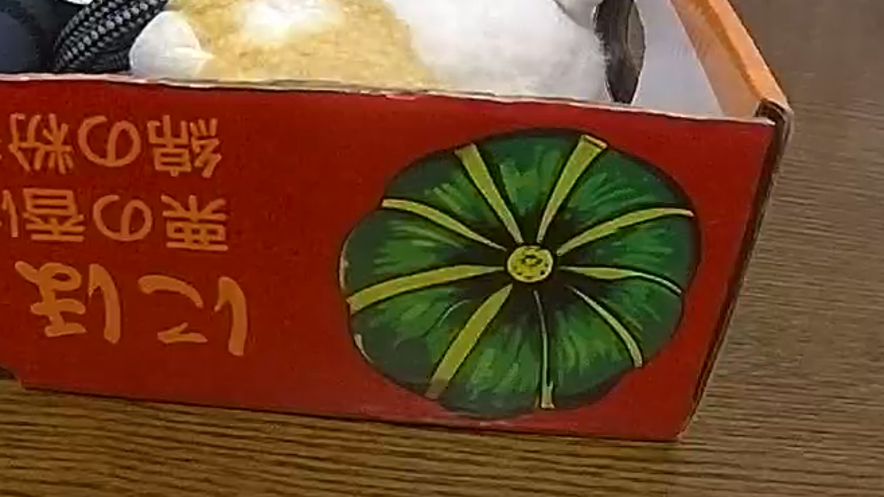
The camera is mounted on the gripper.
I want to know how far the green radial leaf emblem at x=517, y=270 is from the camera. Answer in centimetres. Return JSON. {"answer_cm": 15.9}
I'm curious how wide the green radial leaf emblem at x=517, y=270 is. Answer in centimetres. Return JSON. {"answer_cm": 5.8}
